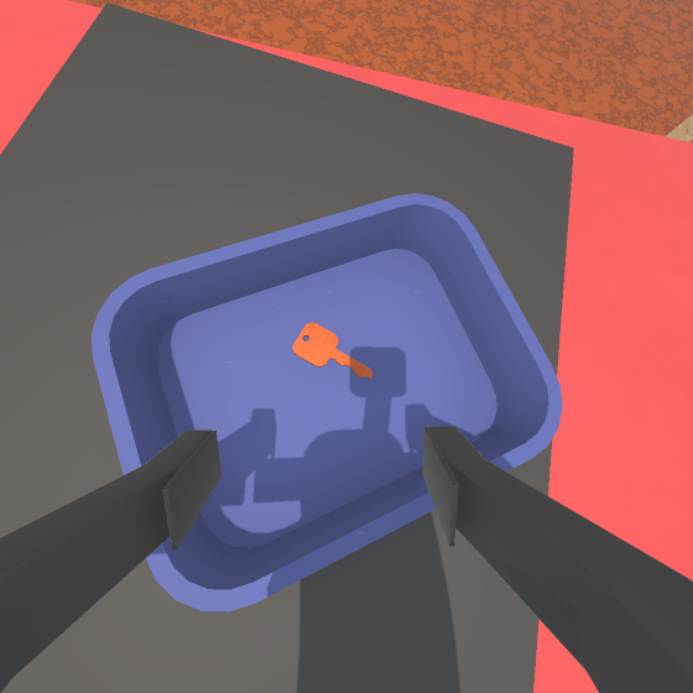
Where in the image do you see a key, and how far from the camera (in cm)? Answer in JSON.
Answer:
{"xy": [326, 349], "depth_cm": 18.8}

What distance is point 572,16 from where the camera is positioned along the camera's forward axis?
1.648 m

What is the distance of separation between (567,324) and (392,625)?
8.30 inches

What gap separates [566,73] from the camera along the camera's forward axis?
1534mm

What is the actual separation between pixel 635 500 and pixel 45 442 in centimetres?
33.7

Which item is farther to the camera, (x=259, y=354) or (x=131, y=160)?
(x=131, y=160)

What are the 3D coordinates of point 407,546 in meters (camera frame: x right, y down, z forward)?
(0.033, 0.108, 0.172)

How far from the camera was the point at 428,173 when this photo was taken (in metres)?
0.237

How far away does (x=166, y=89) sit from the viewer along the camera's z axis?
0.755 ft

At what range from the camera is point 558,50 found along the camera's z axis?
157.1cm

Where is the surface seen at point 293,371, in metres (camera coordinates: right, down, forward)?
(-0.031, 0.015, 0.186)

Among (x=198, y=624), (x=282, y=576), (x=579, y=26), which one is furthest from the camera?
(x=579, y=26)

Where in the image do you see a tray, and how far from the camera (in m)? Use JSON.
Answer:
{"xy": [307, 421], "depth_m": 0.180}

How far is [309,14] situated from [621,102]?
1524 mm

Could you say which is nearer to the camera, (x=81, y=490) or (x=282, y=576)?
(x=282, y=576)

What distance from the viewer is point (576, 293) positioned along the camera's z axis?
0.227m

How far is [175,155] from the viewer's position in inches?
8.56

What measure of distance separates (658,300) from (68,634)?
403mm

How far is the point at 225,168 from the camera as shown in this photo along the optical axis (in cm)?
21.9
